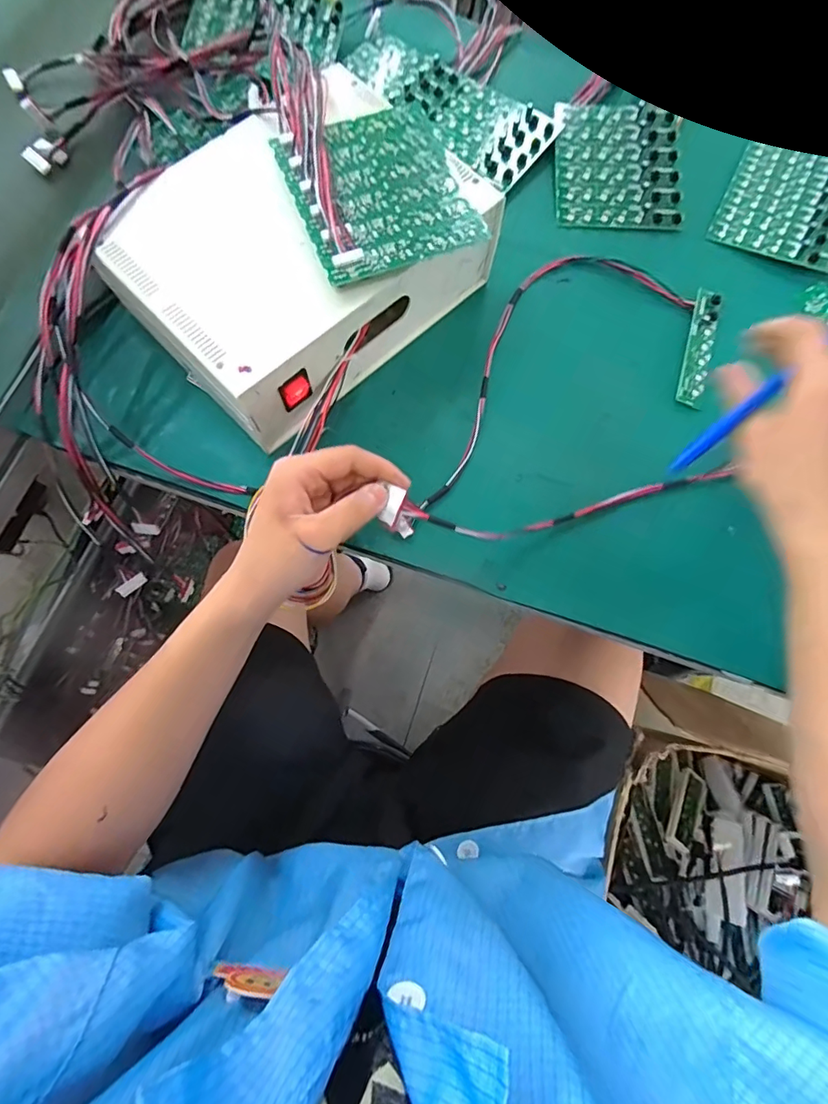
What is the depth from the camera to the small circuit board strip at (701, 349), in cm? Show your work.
Edges: (710, 291), (687, 407)
Physical size across the line of sight ≈ 10.3 cm
Size in the image = √((710 - 687)² + (407 - 291)²) = 118 px
Focal length ≈ 490 px
Distance = focal length · physical size / size in the image = 490 · 10.3 / 118 = 42.8 cm
